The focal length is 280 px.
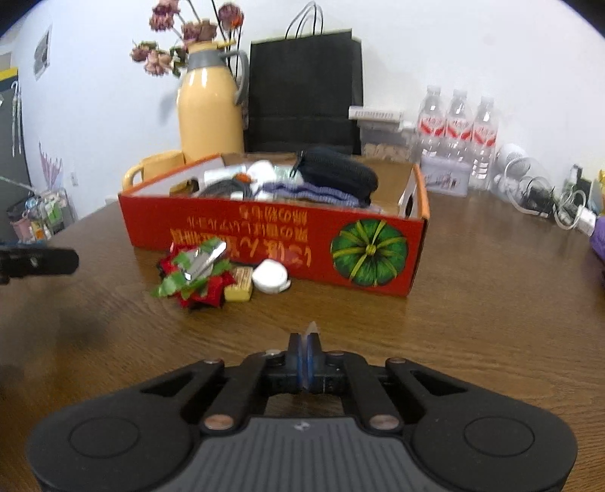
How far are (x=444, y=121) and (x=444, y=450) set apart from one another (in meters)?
0.63

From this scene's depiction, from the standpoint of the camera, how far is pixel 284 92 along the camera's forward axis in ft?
1.72

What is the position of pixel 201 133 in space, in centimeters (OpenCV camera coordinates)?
(-20.1, -27.5, 48.2)

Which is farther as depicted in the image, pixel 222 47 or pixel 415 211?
pixel 222 47

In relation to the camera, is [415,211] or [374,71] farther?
[374,71]

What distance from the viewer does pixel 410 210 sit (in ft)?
0.91

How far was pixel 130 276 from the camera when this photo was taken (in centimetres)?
25.2

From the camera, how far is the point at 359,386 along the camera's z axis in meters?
0.07

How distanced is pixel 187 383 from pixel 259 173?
0.933 ft

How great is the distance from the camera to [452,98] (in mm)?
475

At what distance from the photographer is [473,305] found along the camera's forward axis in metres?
0.21

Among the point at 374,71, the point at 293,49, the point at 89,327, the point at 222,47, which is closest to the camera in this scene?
the point at 89,327

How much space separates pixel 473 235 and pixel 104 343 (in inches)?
16.70

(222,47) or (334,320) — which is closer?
(334,320)

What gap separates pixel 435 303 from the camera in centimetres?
21.4

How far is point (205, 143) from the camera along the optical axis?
492 millimetres

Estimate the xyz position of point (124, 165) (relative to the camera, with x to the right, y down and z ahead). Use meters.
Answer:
(-0.759, -0.456, 0.958)

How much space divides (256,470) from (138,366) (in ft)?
0.53

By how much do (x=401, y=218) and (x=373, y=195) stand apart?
0.23 metres

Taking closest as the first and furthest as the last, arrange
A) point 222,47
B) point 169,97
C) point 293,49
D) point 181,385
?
point 181,385, point 222,47, point 293,49, point 169,97

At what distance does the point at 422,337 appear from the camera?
18.3 centimetres

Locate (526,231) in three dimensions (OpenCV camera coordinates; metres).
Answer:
(0.368, -0.068, 0.352)

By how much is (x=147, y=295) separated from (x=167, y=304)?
2.8 cm
